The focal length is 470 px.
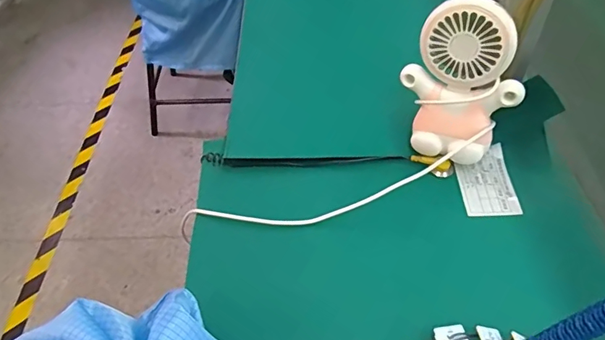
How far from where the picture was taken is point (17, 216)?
1.494 m

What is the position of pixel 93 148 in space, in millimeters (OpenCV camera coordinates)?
(-723, -75, 1610)

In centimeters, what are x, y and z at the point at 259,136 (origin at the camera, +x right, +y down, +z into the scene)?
(-6.2, -4.8, 66.6)

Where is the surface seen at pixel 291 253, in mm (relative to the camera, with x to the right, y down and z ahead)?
(-10, 73, 409)

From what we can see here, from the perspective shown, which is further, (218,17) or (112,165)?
(112,165)

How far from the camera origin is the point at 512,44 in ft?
1.311

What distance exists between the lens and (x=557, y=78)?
596 millimetres

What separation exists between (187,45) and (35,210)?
0.727m

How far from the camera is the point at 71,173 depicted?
60.72 inches

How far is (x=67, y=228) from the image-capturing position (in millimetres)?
1385

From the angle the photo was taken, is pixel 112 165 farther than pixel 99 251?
Yes

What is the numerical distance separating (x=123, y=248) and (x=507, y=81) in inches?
48.00

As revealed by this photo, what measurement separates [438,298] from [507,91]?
0.193m

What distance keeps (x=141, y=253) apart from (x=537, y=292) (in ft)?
3.924

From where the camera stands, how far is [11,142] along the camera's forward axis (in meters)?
1.661

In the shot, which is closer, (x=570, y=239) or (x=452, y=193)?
(x=570, y=239)

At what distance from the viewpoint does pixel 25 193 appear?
1.535 metres

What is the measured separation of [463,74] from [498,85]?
0.104 feet

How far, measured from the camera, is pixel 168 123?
1.639 m

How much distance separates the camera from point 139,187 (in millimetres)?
1518

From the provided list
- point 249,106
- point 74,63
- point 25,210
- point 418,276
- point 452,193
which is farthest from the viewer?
point 74,63

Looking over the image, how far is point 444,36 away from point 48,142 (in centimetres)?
160.1

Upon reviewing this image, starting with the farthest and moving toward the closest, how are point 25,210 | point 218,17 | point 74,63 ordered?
point 74,63 → point 25,210 → point 218,17
